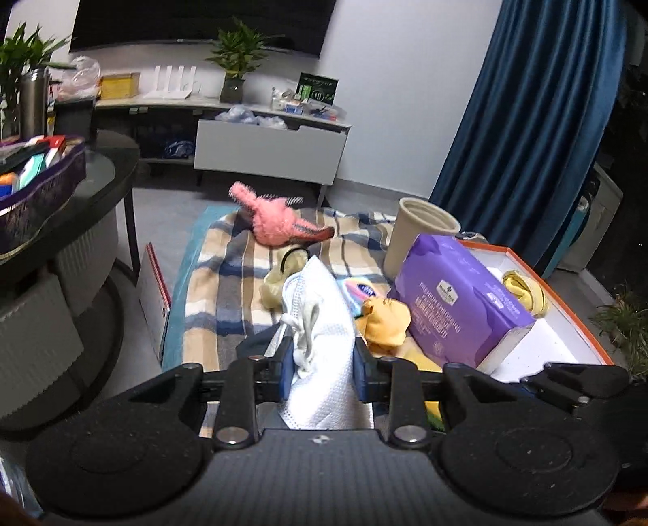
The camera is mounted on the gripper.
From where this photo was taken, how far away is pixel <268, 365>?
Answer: 11.1cm
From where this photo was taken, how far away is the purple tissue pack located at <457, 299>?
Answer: 26.8cm
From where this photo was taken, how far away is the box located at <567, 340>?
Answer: 36.6cm
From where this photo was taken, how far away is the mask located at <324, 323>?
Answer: 14.5cm
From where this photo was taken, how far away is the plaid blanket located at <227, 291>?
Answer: 31.7cm
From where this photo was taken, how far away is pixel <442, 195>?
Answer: 166.2cm
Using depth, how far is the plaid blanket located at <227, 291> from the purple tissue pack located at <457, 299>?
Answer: 23.8cm
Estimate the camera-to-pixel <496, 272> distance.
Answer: 52.4cm
